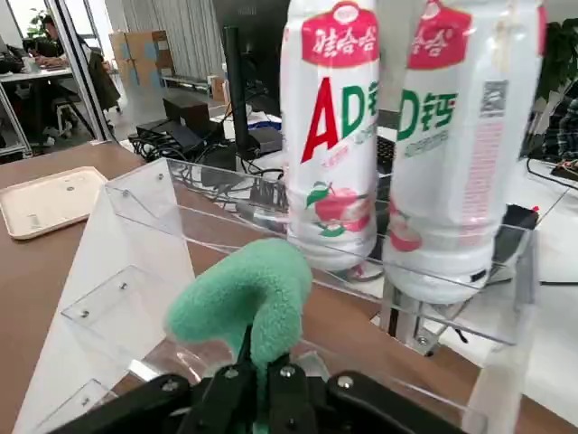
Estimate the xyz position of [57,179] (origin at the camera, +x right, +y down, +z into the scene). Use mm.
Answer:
(-611, -101, 909)

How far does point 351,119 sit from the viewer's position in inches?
7.67

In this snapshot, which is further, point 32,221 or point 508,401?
point 32,221

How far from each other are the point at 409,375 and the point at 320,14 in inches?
14.17

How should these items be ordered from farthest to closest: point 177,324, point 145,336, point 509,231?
point 145,336, point 509,231, point 177,324

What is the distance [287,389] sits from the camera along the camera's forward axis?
0.099 m

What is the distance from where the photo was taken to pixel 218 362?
40.5 centimetres

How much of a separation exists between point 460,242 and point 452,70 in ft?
0.291

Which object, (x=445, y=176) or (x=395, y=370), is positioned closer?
(x=445, y=176)

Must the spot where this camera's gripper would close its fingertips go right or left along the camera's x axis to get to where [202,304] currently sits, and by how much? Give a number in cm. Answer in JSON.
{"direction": "left", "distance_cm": 2.7}

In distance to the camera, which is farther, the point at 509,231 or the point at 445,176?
the point at 509,231

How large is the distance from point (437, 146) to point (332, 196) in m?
0.068

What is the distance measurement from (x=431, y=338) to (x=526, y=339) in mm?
260

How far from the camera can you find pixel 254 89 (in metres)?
1.037

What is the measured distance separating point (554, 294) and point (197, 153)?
0.845 metres

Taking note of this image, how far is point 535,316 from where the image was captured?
173 millimetres

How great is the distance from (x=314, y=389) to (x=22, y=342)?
1.669 ft

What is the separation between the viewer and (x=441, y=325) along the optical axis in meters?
0.444

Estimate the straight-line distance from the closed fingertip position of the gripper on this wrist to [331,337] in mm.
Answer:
294

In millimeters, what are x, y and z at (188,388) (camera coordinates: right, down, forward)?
(-31, 51, 105)

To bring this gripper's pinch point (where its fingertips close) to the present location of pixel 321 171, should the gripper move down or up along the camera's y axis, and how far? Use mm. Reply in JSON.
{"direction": "up", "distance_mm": 82}

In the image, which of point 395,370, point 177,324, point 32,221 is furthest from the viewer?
point 32,221

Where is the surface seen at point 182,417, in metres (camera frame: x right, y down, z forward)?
(-0.027, 0.050, 0.088)

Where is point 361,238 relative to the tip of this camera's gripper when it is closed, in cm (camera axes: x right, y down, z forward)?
(5.6, -4.1, 8.1)

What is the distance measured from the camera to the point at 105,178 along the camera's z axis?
2.857 ft

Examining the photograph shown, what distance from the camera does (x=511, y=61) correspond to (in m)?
0.145

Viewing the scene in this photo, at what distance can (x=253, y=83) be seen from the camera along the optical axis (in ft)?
3.363
